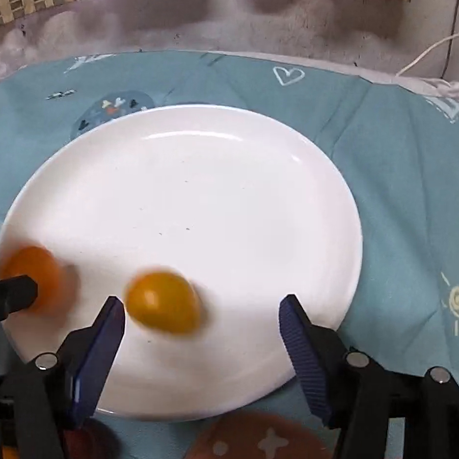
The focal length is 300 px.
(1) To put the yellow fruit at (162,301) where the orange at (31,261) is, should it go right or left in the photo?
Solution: Left
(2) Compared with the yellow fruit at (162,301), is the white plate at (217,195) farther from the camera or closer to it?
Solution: Farther
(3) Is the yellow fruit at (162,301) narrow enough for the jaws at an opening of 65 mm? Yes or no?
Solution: Yes
